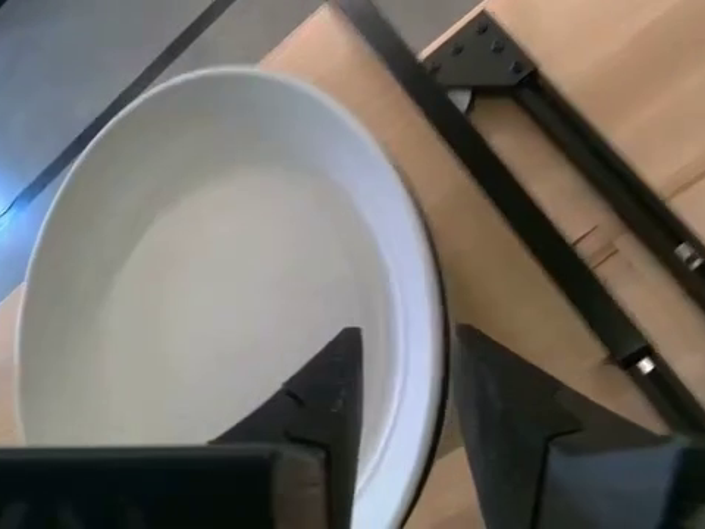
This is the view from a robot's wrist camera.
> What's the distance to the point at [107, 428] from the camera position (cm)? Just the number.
21.1
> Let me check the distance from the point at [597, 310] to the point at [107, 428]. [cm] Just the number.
20.3
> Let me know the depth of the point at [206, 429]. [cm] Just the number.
20.4
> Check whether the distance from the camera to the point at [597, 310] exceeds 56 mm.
yes
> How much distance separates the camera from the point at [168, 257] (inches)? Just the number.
8.7
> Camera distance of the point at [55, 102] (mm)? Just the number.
1965
